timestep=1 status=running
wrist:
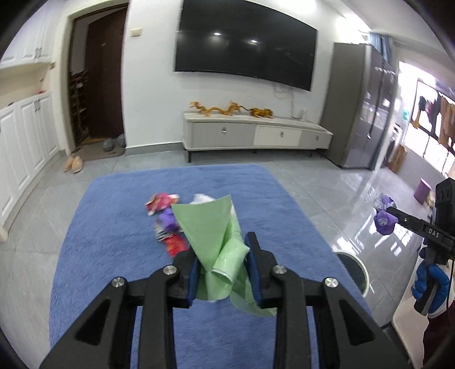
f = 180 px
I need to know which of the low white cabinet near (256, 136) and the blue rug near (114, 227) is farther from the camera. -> low white cabinet
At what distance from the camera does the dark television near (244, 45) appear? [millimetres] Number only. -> 1197
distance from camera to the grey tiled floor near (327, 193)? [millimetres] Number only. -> 1390
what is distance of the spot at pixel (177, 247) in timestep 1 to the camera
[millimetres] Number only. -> 293
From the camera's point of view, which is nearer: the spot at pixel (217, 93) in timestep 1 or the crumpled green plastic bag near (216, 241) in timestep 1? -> crumpled green plastic bag near (216, 241) in timestep 1
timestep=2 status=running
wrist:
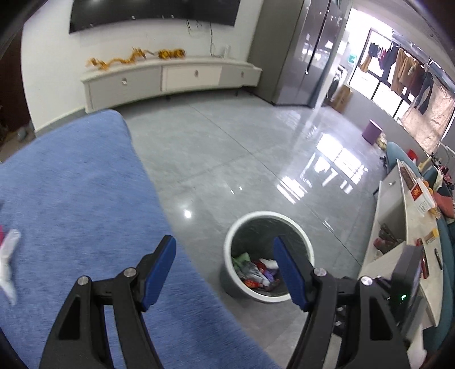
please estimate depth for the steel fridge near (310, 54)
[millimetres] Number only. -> 1395
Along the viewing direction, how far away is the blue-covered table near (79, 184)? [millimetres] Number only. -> 183
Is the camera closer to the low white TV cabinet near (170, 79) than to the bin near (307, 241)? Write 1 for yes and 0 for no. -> 0
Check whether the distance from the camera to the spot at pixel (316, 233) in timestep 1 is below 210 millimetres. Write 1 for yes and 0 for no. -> 0
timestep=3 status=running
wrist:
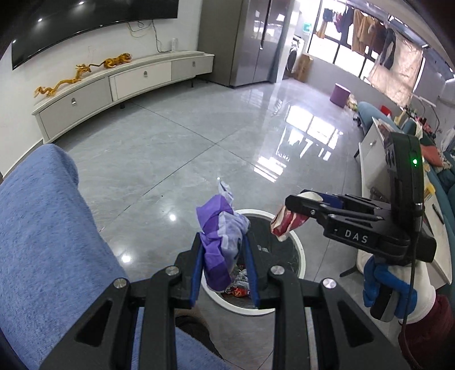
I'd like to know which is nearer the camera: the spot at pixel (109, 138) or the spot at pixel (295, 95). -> spot at pixel (109, 138)
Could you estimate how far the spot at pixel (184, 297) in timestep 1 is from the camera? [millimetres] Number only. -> 65
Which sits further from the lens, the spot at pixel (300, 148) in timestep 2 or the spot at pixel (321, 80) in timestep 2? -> spot at pixel (321, 80) in timestep 2
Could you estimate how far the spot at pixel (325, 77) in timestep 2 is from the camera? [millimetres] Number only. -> 1833
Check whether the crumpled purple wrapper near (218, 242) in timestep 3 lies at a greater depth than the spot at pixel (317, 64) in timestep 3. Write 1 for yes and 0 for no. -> 0
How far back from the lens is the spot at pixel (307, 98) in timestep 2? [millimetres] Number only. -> 2066
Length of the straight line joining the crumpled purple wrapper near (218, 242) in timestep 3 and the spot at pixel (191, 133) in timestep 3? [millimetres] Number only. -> 1063
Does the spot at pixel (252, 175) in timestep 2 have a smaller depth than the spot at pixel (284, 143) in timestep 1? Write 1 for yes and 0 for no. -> 1
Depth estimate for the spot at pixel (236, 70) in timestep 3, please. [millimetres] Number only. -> 1528
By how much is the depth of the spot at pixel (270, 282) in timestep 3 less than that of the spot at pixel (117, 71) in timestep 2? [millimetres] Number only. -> 758
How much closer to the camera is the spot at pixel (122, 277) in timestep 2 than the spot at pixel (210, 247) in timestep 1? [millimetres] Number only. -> 32
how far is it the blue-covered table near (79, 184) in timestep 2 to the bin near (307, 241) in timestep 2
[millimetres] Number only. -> 521
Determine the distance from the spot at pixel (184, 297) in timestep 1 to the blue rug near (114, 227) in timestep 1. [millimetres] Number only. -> 336
